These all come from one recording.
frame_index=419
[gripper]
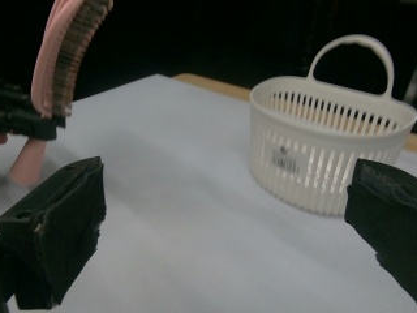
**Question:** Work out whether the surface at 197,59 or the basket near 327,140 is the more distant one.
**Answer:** surface at 197,59

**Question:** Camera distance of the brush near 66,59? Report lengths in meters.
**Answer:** 0.240

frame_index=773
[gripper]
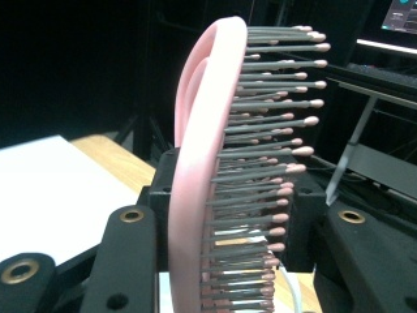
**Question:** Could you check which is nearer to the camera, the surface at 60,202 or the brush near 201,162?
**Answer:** brush near 201,162

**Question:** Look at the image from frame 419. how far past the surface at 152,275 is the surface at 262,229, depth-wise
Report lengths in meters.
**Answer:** 0.043

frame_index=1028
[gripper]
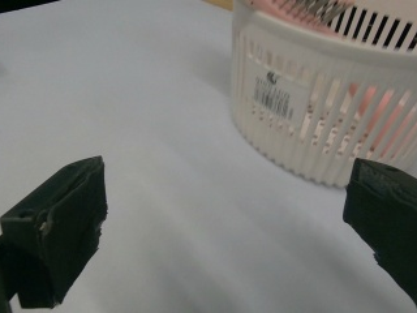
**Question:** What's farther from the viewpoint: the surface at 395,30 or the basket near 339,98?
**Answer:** surface at 395,30

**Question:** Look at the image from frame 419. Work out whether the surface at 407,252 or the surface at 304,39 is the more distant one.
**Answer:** surface at 304,39

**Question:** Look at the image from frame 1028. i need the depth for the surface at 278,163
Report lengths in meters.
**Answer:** 0.208

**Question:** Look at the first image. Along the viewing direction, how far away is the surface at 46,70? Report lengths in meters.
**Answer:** 0.233

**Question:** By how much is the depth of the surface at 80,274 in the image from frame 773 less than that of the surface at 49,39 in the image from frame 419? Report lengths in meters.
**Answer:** 0.160

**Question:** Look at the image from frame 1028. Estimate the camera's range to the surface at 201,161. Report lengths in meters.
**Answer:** 0.214

